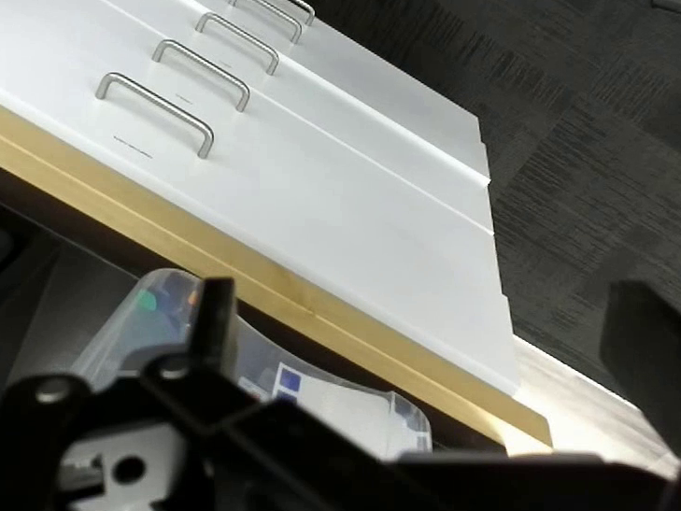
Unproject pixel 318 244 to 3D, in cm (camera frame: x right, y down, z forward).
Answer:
(-2.0, -1.0, 60.0)

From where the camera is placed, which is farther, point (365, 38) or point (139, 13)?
point (365, 38)

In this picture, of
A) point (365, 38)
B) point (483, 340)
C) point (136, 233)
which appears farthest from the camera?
point (365, 38)

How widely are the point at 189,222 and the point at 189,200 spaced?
2.6 centimetres

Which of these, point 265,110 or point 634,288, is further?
point 265,110

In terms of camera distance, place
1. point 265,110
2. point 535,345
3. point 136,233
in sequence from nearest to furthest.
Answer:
point 136,233 < point 265,110 < point 535,345

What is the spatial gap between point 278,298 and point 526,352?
116.1 cm

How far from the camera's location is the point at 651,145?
132.1 cm

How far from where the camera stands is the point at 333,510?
8.0cm

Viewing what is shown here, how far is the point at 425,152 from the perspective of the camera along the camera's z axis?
944 mm

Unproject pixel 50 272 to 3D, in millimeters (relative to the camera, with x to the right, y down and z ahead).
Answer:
(-209, 12, 481)

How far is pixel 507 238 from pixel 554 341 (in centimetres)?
27.6

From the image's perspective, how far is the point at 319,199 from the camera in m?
0.668

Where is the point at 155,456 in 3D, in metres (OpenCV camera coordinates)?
(-0.031, 0.034, 0.114)

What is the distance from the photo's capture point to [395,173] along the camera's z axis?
826 mm

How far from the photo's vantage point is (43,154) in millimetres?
493

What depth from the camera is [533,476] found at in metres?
0.097

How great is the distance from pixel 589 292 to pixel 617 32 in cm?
53.7

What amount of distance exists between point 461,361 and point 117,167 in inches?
12.64

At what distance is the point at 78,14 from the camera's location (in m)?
0.696

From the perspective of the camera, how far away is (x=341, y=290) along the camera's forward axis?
1.856ft

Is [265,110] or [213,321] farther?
[265,110]

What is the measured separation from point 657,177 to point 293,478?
1.415m
